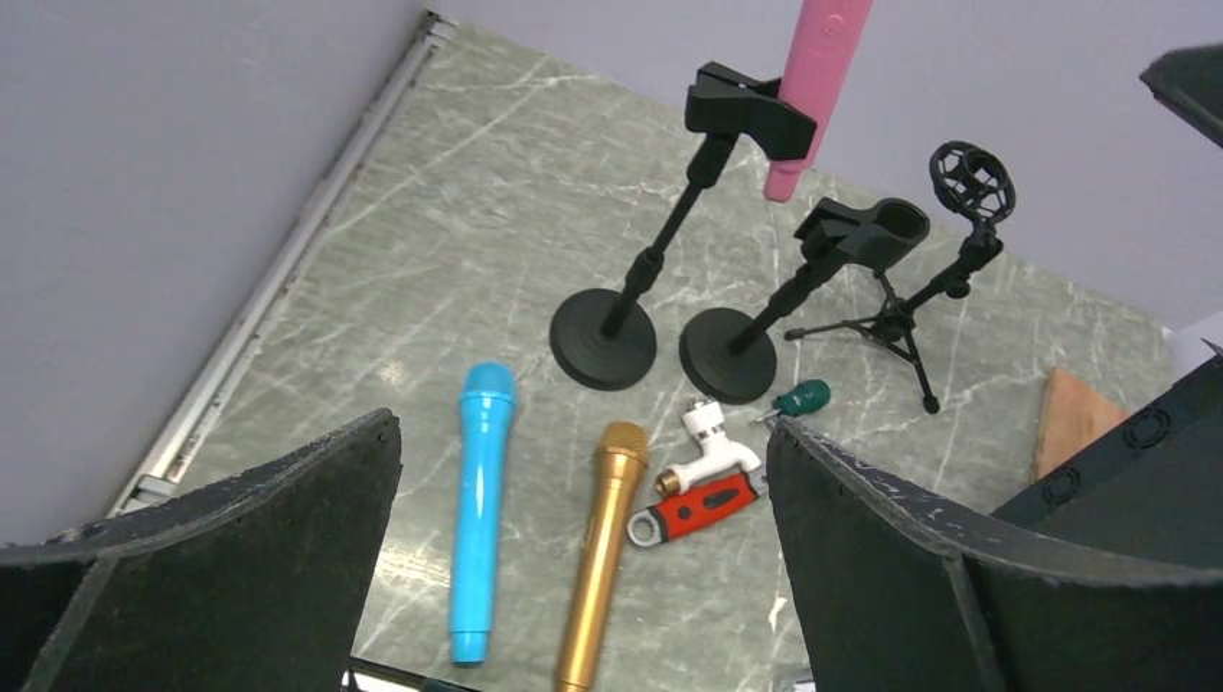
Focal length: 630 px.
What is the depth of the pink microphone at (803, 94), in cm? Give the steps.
Physical size ~ 3.1 cm
Edge pixels: (781, 87), (834, 104)
Size in pixels = sqrt((834 - 781)**2 + (104 - 87)**2) = 56 px
Distance from the camera = focal length * physical size / size in pixels = 630 * 3.1 / 56 = 34.9 cm
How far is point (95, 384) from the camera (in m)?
0.410
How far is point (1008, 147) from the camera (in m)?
0.766
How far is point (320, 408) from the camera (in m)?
0.523
